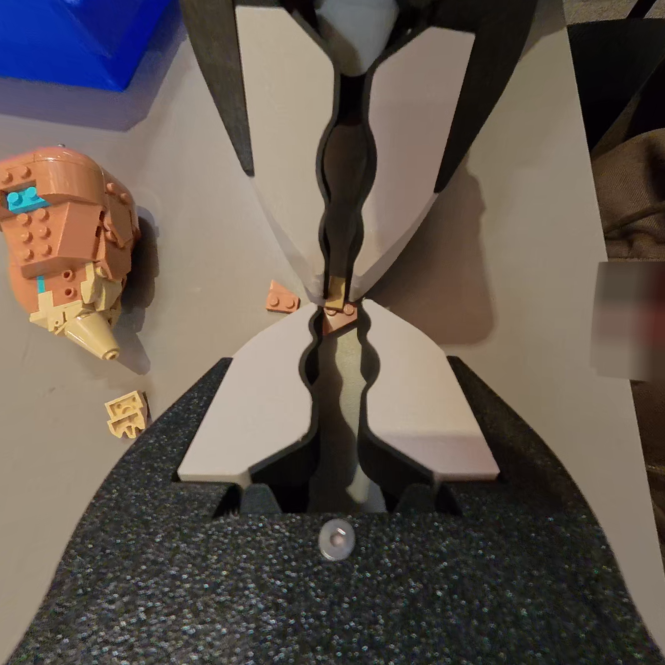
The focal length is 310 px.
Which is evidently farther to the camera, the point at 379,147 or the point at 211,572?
the point at 379,147

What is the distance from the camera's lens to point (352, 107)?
0.500 ft

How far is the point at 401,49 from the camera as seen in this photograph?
0.08 meters

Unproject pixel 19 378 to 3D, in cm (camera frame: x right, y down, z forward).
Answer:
(-16.1, 2.3, 16.5)

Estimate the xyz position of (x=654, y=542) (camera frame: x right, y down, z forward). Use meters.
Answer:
(0.124, 0.080, 0.117)

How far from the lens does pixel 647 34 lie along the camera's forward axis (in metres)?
0.26

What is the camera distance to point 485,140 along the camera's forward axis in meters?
0.17

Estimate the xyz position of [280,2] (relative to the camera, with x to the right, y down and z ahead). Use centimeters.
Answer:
(-1.4, -8.7, 8.1)

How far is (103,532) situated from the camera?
0.183 feet

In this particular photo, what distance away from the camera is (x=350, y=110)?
0.513 ft

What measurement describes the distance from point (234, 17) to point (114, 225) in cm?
10.2

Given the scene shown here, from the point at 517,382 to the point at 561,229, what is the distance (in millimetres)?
81

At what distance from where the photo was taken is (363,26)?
0.09 m

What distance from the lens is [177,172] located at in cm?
18.4

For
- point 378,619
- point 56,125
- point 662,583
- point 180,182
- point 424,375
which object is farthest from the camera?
point 56,125

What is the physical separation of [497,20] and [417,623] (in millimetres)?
132

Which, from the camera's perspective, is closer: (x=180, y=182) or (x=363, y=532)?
(x=363, y=532)

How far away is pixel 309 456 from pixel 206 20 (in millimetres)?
117

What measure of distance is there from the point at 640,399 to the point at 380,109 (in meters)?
0.20

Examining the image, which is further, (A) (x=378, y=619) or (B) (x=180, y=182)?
(B) (x=180, y=182)

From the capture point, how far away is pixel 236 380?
0.286 feet

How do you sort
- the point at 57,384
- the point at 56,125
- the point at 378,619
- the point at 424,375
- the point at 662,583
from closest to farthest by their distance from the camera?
the point at 378,619 → the point at 424,375 → the point at 662,583 → the point at 57,384 → the point at 56,125

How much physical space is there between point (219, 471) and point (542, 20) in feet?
0.94
